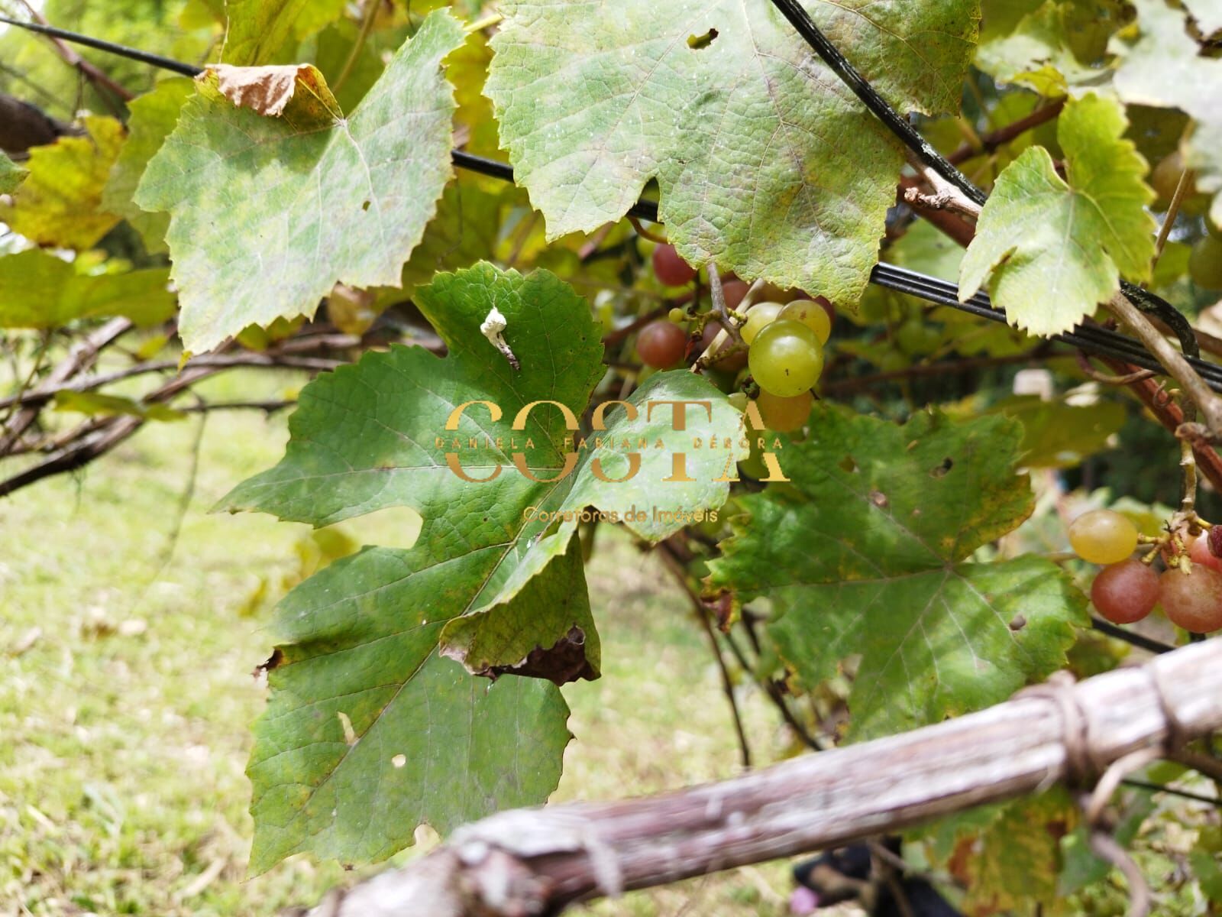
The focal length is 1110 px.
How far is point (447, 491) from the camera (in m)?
0.268
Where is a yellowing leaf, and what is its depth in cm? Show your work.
Location: (903, 565)
Edges: (779, 458), (1046, 675)
Size in pixels = √((1046 − 779)² + (675 − 458)²) = 344 px
Actual size ≈ 8.8 cm
Distance = focal length × actual size / size in pixels = 1110 × 8.8 / 344 = 28.4 cm
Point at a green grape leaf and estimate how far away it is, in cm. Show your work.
Location: (457, 558)
Edges: (315, 851), (580, 299)
Size in pixels = √((580 − 315)² + (851 − 299)²) = 612 px
Actual size ≈ 14.3 cm
Distance = focal length × actual size / size in pixels = 1110 × 14.3 / 612 = 25.9 cm
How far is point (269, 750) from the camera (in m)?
0.244
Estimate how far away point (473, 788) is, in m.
0.250
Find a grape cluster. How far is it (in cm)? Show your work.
Location: (764, 335)
Edges: (654, 272), (818, 377)
Size in pixels = √((818 − 654)² + (377 − 272)²) = 195 px
Actual size ≈ 4.6 cm
Distance = focal length × actual size / size in pixels = 1110 × 4.6 / 195 = 26.2 cm
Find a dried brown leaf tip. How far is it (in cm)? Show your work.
Location: (276, 91)
Edges: (201, 75), (339, 105)
Size in pixels = √((339 − 201)² + (105 − 75)²) = 141 px
Actual size ≈ 3.3 cm
Distance = focal length × actual size / size in pixels = 1110 × 3.3 / 141 = 26.0 cm
